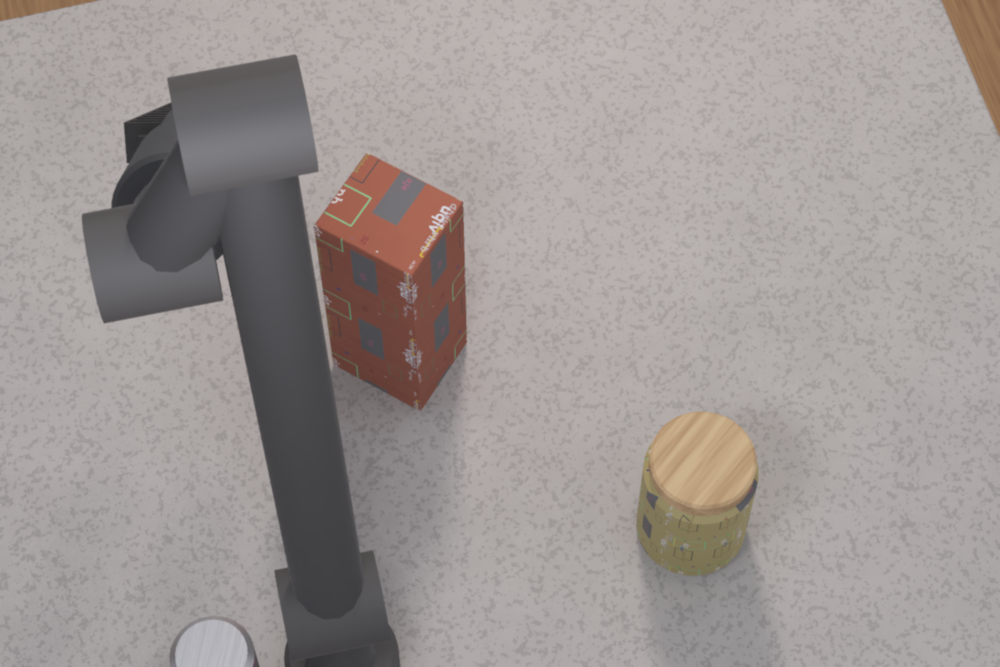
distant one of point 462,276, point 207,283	point 462,276
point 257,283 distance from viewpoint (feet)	3.9
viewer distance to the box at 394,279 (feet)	5.0
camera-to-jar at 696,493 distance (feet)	5.0
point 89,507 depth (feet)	5.4
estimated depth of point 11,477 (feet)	5.4
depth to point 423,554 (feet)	5.3
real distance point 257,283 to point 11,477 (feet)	1.7
